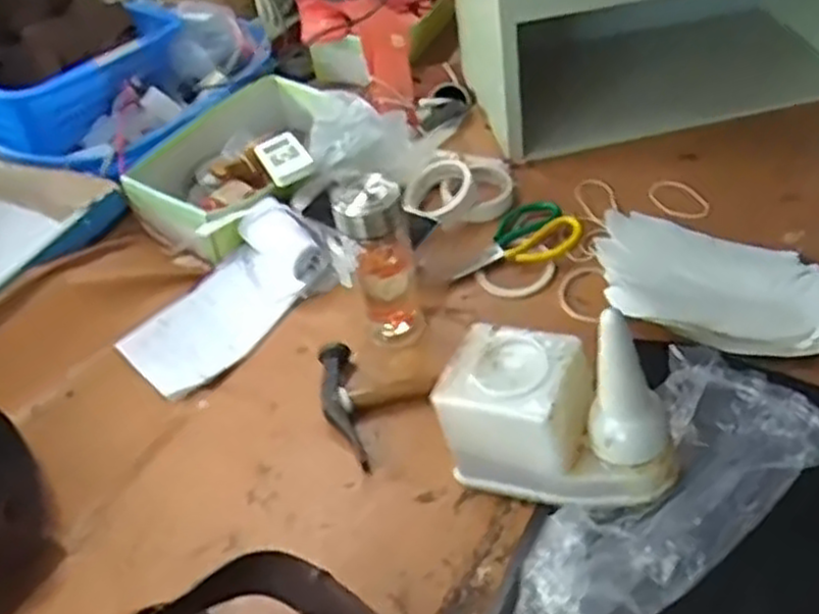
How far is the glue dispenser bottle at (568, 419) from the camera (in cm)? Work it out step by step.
Endpoints: (433, 407), (663, 407)
True span ≈ 20.6 cm
Span in pixels = 663 - 433 = 230 px
Focal length ≈ 790 px
Depth = focal length · true span / span in pixels = 790 · 20.6 / 230 = 70.8 cm
